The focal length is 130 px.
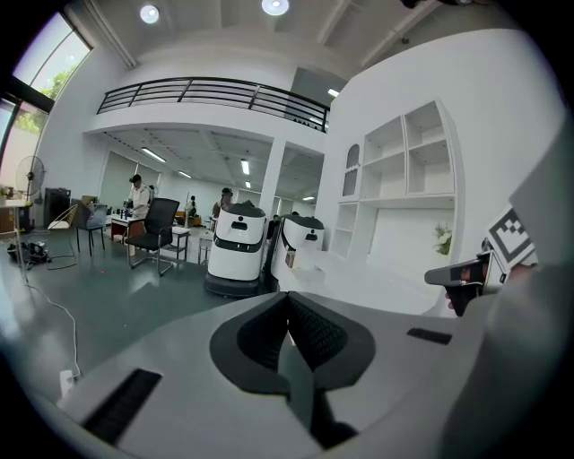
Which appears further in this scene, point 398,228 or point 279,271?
point 279,271

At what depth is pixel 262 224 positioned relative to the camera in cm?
152.6

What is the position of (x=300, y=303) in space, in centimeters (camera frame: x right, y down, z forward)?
(1.0, 5.2, 8.8)

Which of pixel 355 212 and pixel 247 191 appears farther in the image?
pixel 247 191

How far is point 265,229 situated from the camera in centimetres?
216.0

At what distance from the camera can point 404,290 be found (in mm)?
521

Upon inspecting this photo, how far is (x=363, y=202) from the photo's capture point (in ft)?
3.268

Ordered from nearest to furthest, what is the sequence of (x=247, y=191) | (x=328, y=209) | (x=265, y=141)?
(x=328, y=209)
(x=265, y=141)
(x=247, y=191)

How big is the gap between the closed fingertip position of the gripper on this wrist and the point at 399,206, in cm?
113.7

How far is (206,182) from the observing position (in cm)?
498.3

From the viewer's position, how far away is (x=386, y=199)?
0.774 meters

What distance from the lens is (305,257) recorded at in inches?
40.09

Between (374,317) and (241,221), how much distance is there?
140.6 cm

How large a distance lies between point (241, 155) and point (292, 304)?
3.964 metres

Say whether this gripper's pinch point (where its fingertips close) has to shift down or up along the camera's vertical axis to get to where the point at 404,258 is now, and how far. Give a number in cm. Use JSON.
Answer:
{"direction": "down", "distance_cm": 15.9}

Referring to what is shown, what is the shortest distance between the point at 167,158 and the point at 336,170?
18.253ft

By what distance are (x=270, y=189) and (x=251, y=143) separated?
156.7 cm

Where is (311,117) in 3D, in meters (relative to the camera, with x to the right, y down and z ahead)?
(0.568, -2.403, 2.411)

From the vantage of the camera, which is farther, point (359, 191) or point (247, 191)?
point (247, 191)

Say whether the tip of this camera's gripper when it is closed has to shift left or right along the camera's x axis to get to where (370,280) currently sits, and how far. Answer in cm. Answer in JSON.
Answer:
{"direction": "right", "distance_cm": 46.0}

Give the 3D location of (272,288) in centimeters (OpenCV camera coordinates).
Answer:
(-16.6, 75.5, 163.9)

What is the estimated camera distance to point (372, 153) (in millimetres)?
1016

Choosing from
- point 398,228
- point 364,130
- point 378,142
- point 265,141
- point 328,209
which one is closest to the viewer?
point 398,228

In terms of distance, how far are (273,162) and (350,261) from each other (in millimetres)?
1913

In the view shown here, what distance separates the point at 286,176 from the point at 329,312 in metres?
4.642

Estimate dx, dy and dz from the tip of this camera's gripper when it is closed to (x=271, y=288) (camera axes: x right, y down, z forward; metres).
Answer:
(-0.189, 0.715, 1.557)

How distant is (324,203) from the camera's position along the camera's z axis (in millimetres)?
2104
